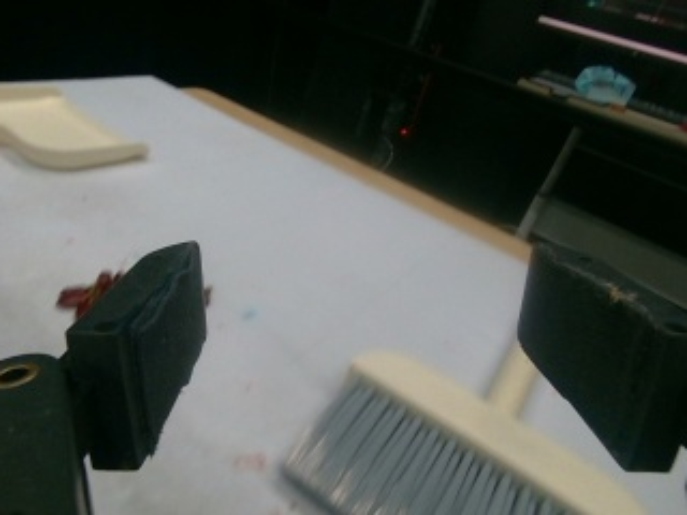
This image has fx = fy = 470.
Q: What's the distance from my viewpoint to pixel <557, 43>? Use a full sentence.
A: Pixel <557, 43> is at a depth of 161.3 centimetres.
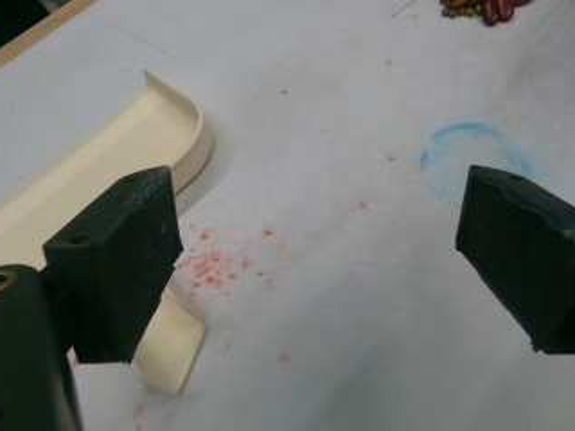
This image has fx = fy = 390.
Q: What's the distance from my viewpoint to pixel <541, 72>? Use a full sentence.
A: Pixel <541, 72> is at a depth of 19.1 centimetres.
